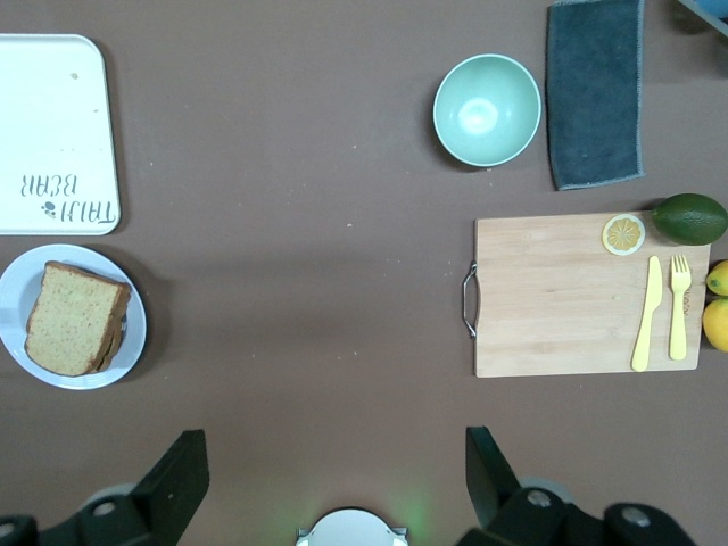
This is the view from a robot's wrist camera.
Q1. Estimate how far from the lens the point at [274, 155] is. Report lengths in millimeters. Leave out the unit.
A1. 613

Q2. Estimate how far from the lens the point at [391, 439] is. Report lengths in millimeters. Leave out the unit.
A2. 697

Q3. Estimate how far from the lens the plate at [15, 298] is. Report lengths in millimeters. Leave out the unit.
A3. 639

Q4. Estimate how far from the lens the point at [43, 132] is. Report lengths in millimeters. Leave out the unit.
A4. 612

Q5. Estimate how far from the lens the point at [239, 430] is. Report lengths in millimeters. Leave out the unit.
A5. 701

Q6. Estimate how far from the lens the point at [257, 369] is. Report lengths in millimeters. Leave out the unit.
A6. 679

